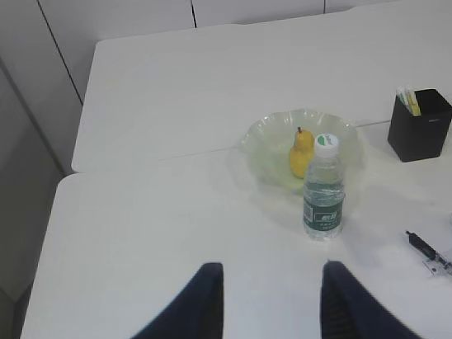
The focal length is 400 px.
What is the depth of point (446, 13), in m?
1.198
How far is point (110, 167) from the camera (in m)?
0.785
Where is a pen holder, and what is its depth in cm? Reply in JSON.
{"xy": [416, 138], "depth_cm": 70.9}
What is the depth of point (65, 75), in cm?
125.8
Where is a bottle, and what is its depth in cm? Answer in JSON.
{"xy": [323, 177], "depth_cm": 54.1}
